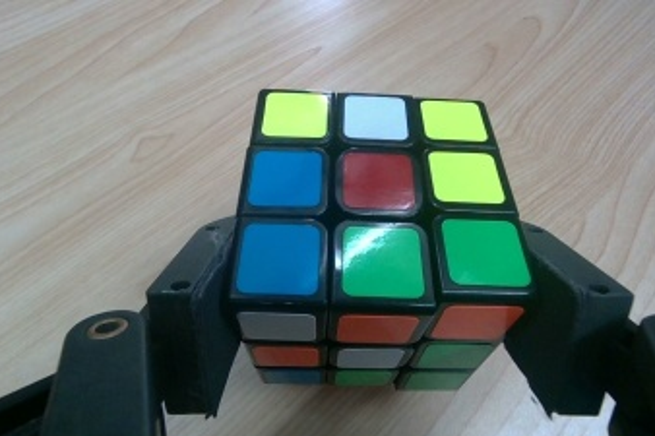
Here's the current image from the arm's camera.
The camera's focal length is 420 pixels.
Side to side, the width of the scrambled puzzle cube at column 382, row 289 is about 0.056 m.
